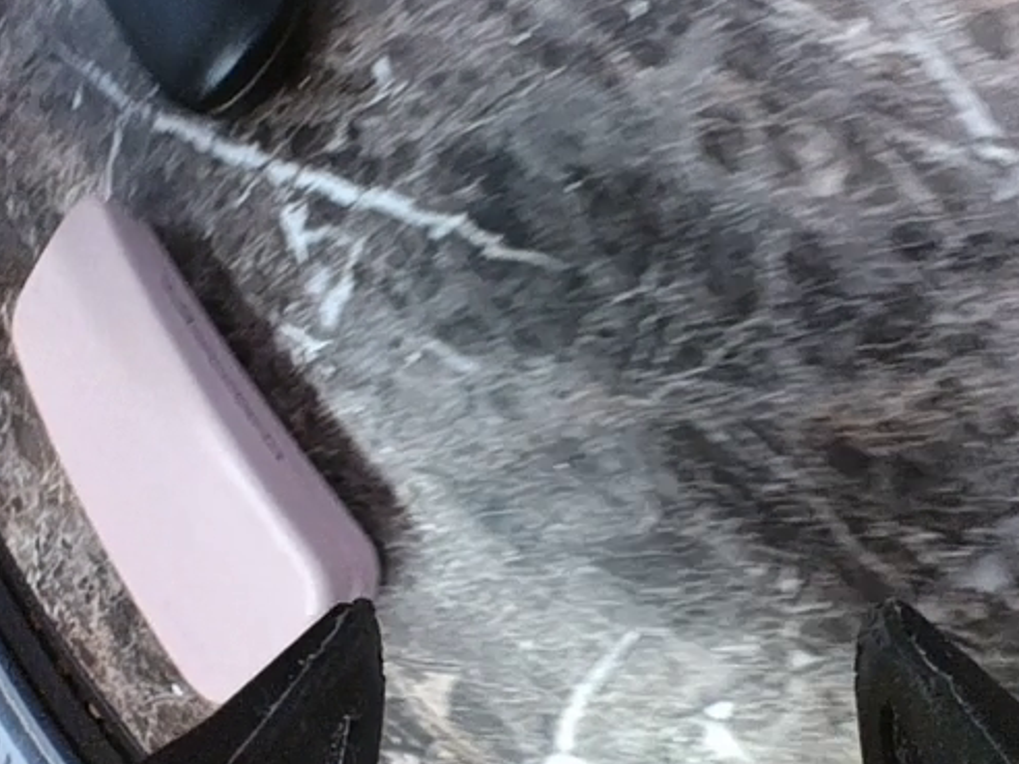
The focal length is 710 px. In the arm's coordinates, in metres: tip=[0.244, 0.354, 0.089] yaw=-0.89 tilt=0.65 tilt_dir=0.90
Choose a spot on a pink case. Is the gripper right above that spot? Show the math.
Pink case: pixel (233, 545)
Where the gripper would land: (670, 551)
Offset right in the picture ≈ -0.109 m
Offset up in the picture ≈ -0.003 m
Picture right, in the arm's axes = (cos(yaw), sin(yaw)) = (cos(-0.89), sin(-0.89)) = (0.629, -0.777)
Picture up, in the arm's axes = (-sin(yaw), cos(yaw)) = (0.777, 0.629)
Move = offset right × picture right + offset up × picture up = -0.109 × (0.629, -0.777) + (-0.003) × (0.777, 0.629) = (-0.071, 0.083) m
Target = tip + move = (0.244, 0.354) + (-0.071, 0.083) = (0.173, 0.437) m
Length of the move = √((-0.071)² + 0.083²) = 0.109 m
Lined up (within 0.02 m)? 0.109 ≥ 0.02, so no
